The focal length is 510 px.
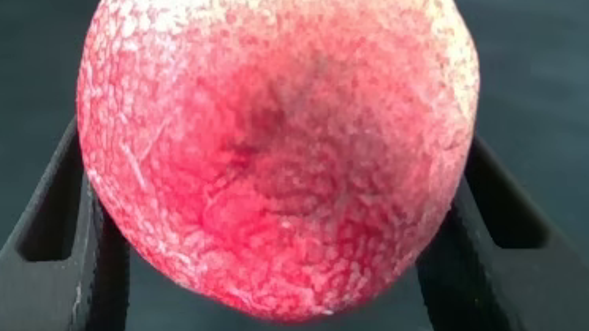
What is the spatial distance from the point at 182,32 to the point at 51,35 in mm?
104

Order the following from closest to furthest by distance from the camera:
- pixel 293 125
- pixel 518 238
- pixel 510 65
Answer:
pixel 293 125, pixel 518 238, pixel 510 65

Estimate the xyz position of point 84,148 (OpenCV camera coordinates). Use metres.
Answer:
(-0.031, -0.002, 0.072)

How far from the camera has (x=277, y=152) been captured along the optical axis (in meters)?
0.061

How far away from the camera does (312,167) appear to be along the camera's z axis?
62 millimetres

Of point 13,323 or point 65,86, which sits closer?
point 13,323

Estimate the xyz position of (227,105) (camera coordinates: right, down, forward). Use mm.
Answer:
(-8, -7, 60)

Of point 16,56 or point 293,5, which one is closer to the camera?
point 293,5

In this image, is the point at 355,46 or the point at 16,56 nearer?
the point at 355,46

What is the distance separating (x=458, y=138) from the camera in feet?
0.237

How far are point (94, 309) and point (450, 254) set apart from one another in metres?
0.053

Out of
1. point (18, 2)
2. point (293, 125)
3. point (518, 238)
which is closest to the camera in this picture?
point (293, 125)

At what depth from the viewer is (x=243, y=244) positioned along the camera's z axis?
6.4 cm

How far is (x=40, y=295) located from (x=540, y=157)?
0.175 metres

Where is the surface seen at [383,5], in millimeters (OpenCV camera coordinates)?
(11, -20, 65)

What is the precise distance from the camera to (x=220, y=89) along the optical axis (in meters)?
0.060

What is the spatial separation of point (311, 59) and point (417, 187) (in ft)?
0.070

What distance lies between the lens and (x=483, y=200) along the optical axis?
0.087 metres

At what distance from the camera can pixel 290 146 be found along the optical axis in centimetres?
6.1

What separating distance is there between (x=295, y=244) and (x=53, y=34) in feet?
0.386

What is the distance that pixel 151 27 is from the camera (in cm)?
6.3

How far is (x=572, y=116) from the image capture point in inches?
7.54
